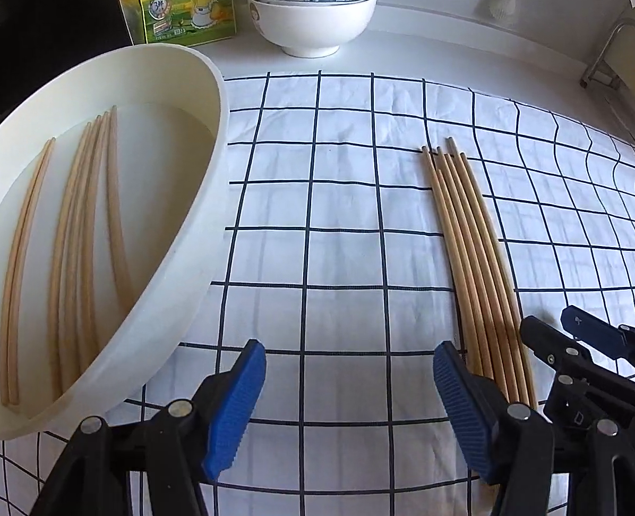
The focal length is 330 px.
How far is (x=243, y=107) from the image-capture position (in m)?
0.258

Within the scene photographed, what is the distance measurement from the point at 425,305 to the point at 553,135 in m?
0.234

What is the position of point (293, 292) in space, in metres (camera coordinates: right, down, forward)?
(-0.014, 0.020, 0.189)

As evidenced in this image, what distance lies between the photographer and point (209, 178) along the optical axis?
0.412 ft

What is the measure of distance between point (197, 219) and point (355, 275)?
4.14 inches

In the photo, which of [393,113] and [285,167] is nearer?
[285,167]

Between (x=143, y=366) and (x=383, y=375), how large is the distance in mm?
122

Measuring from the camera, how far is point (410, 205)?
8.55 inches

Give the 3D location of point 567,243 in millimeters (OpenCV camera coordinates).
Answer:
(201, -13, 206)

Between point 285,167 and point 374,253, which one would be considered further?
point 285,167

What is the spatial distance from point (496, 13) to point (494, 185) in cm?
29.4

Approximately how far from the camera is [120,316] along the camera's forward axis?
0.156 m

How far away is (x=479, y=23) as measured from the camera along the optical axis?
32.0cm

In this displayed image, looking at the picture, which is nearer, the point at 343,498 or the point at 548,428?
the point at 548,428

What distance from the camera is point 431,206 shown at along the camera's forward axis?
0.217 meters

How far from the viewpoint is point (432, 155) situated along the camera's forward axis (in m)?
0.241

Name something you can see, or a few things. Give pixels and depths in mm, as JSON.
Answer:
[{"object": "smooth white basin", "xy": [181, 236], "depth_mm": 113}]

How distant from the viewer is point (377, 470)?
0.143 metres
